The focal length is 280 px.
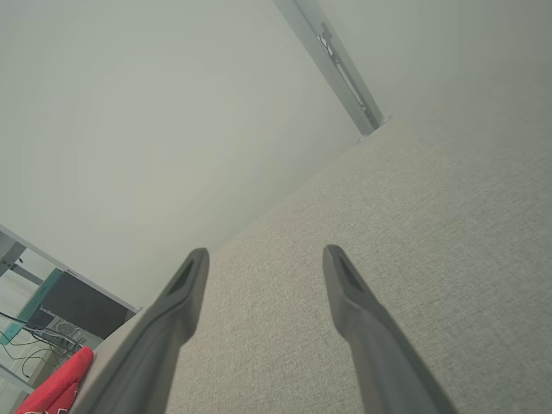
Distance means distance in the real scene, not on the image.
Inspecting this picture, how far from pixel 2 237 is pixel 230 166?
765mm

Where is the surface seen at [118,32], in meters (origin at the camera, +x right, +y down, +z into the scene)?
(-0.329, -0.365, 0.567)

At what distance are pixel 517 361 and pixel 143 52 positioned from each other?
0.73 m

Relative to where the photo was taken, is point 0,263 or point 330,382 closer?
point 330,382

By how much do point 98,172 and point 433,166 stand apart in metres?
0.75

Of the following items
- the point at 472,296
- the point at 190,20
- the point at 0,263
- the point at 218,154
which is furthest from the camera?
the point at 0,263

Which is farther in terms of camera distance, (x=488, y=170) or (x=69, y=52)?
(x=69, y=52)

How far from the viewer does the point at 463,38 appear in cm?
63.5

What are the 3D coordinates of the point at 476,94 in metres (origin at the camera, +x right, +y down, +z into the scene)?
(0.231, -0.131, 0.333)

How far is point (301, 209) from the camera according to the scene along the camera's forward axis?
1.335ft

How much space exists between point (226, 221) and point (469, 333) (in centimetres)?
69.6

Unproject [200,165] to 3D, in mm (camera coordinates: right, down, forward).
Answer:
(-195, -108, 727)

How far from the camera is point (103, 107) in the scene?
0.64m

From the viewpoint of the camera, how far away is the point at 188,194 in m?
0.77

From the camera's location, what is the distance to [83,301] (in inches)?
49.71

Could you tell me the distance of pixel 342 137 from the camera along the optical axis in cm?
72.5

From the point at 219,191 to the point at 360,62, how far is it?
18.28 inches

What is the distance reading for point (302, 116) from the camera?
691 millimetres

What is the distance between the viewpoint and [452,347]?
0.18 metres

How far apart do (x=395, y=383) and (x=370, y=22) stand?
2.352 ft

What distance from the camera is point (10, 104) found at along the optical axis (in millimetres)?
608

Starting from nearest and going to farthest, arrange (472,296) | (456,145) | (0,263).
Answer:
1. (472,296)
2. (456,145)
3. (0,263)
